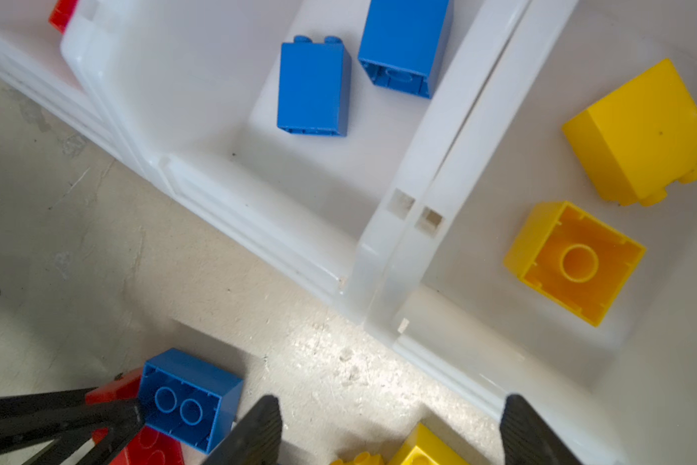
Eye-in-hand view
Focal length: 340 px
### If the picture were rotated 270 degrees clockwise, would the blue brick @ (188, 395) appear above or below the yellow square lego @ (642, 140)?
below

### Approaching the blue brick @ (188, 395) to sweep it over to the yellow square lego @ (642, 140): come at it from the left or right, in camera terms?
left

